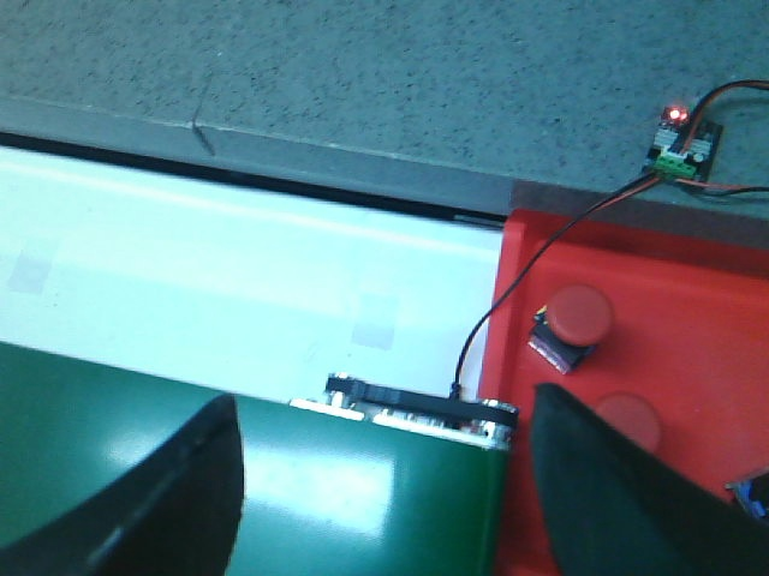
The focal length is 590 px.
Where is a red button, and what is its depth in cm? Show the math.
Position in the image: (578, 315)
Edge pixels: (546, 315), (612, 315)
Size in pixels = 612 - 546 = 66 px
True size ~ 3.6 cm
Depth = focal length * true size / size in pixels = 590 * 3.6 / 66 = 32.2 cm
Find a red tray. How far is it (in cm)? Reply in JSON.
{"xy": [685, 347], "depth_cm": 40.4}
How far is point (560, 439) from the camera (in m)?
0.10
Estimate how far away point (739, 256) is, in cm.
39.1
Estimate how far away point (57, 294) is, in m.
0.46
